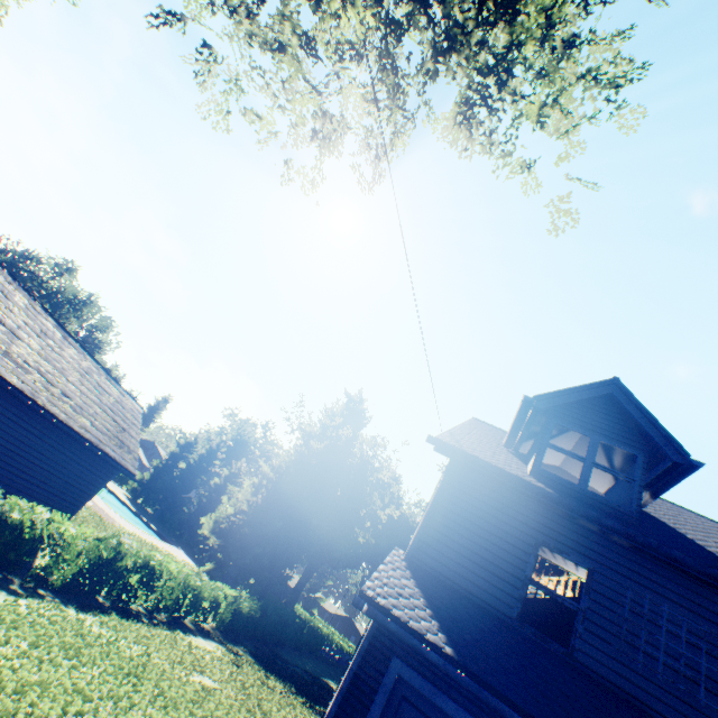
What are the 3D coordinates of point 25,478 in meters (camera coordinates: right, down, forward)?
(-10.92, 3.91, 11.75)

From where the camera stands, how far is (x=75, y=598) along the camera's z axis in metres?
10.7

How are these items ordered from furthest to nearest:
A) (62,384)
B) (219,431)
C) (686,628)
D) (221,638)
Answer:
(219,431) > (221,638) > (62,384) > (686,628)

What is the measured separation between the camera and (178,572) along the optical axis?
15016 millimetres

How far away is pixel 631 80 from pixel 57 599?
18.2 metres

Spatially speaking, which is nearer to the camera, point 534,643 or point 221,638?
point 534,643

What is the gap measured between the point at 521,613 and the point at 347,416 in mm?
34716

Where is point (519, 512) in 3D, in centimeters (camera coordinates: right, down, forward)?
(330, 314, 736)

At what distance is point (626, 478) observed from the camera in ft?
25.7

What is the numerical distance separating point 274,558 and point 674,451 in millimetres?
34404

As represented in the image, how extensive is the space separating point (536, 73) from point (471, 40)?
4.52 meters

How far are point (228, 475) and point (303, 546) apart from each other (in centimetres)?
1900

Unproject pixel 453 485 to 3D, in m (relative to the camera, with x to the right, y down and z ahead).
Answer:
(2.07, 2.76, 7.84)

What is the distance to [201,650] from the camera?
1370cm

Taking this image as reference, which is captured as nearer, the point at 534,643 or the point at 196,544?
the point at 534,643

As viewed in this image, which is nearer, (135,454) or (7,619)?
(7,619)

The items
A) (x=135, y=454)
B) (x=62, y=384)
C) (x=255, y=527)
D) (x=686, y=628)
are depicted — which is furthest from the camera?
(x=255, y=527)

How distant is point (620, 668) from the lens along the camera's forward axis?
570 cm

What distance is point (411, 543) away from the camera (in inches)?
278

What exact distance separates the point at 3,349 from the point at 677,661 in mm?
16841

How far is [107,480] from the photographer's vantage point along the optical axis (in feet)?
47.0

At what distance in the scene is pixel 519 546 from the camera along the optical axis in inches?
273

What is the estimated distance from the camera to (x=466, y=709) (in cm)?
556
